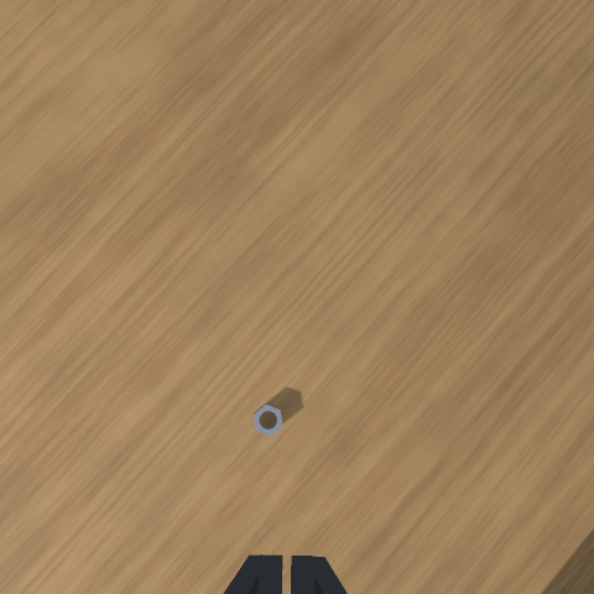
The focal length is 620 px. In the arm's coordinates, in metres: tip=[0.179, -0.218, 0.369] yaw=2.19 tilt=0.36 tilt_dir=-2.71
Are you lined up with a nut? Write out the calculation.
Nut: pixel (275, 426)
Spot straight below the gripper: (255, 405)
Gap right in the image: about 0.012 m
Gap up in the image: about -0.011 m
Image right, in the arm's axes = (cos(yaw), sin(yaw)) = (cos(2.19), sin(2.19)) = (-0.580, 0.814)
Image up, in the arm's axes = (-sin(yaw), cos(yaw)) = (-0.814, -0.580)
Move = gap right * image right + gap up * image up = 0.012 * (-0.580, 0.814) + (-0.011) * (-0.814, -0.580) = (0.002, 0.016) m
Target = tip + move = (0.179, -0.218) + (0.002, 0.016) = (0.181, -0.202) m
Length of the move = sqrt(0.002^2 + 0.016^2) = 0.016 m
Lined up (within 0.02 m)? 0.016 < 0.02, so yes
